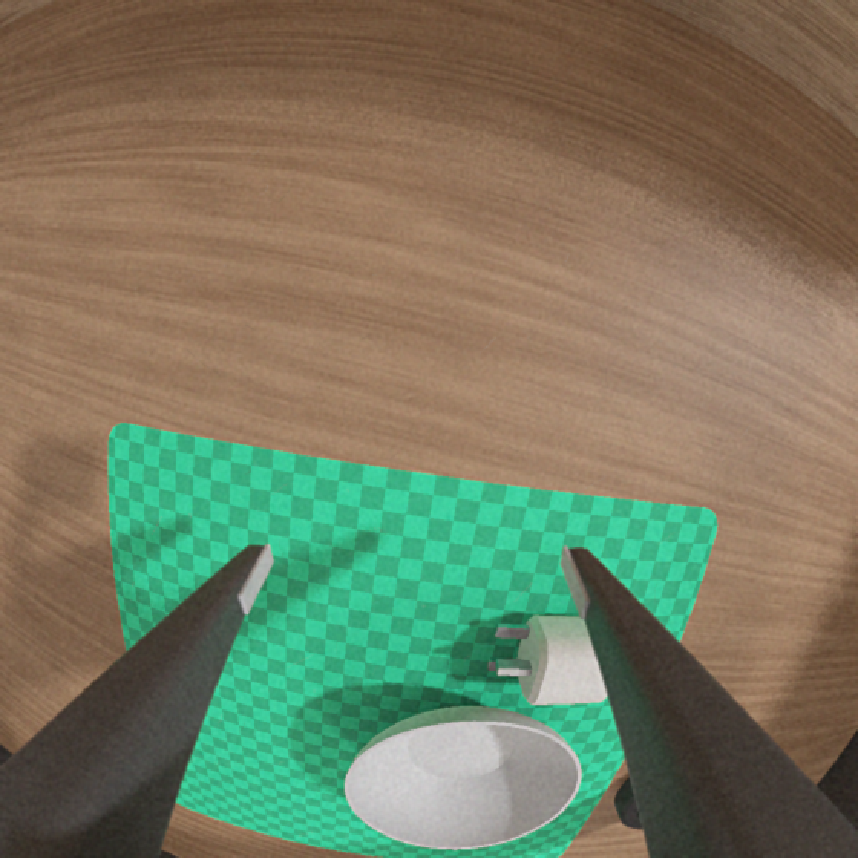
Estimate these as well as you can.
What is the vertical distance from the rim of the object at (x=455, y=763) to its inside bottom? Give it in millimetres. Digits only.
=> 40
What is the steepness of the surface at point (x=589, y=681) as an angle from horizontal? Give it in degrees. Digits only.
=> 0
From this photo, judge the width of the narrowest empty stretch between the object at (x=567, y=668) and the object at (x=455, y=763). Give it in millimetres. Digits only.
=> 9
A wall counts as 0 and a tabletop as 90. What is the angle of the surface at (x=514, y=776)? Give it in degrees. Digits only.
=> 51
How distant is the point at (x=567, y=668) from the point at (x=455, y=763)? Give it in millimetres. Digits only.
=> 122
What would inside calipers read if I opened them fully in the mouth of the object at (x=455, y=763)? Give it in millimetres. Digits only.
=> 127
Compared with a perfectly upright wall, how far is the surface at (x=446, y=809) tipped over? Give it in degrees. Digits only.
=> 43
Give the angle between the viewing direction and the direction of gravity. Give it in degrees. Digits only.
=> 6
